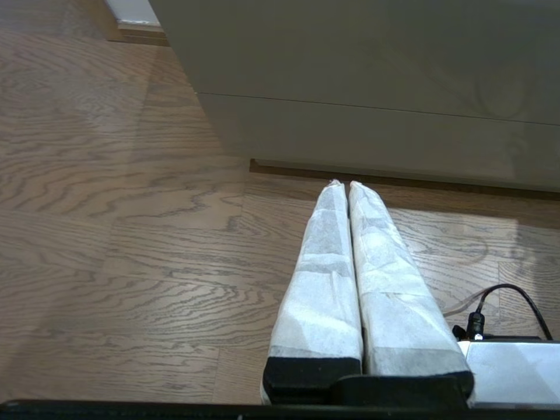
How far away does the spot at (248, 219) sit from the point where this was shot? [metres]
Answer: 0.926 m or so.
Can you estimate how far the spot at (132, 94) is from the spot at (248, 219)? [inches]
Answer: ~19.5 in
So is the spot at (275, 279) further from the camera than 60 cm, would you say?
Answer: yes
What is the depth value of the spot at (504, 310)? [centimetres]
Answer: That's 79.0 cm.
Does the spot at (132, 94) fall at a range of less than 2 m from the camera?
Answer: yes
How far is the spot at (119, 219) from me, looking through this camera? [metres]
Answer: That's 0.971 m.
